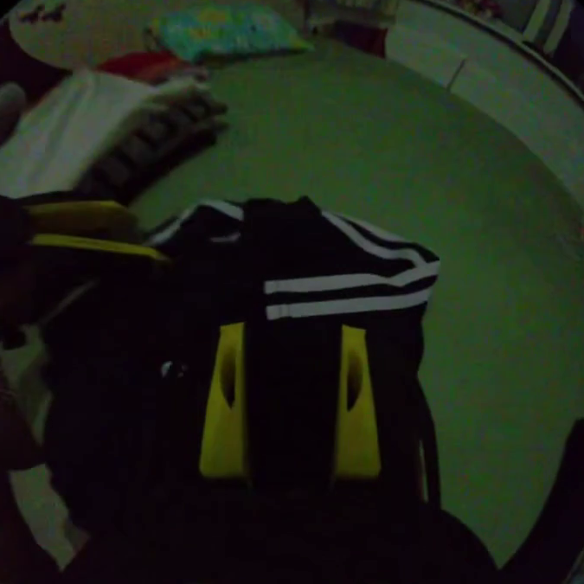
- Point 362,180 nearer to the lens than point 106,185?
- No
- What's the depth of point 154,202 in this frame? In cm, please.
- 34.2 cm
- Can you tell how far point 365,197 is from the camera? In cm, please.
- 37.1 cm
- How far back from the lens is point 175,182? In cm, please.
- 36.4 cm
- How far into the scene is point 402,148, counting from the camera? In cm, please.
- 46.6 cm
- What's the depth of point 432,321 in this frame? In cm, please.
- 28.4 cm
